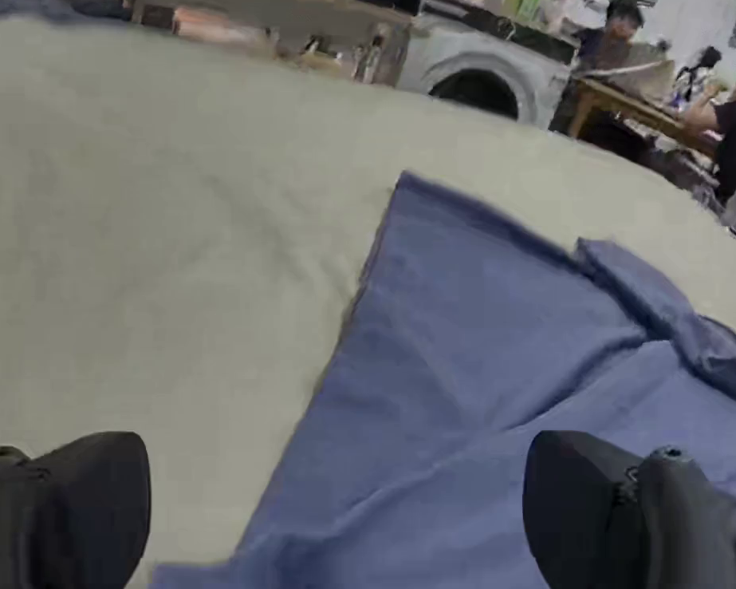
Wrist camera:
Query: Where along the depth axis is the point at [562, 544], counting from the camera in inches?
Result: 3.4in
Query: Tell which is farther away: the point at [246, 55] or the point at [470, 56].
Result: the point at [470, 56]
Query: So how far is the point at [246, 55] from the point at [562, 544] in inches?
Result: 43.2in
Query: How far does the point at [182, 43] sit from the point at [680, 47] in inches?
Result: 276.7in
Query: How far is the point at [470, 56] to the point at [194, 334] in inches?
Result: 55.1in
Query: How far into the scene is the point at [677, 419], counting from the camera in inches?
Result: 11.6in
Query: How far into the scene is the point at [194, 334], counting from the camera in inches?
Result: 9.9in
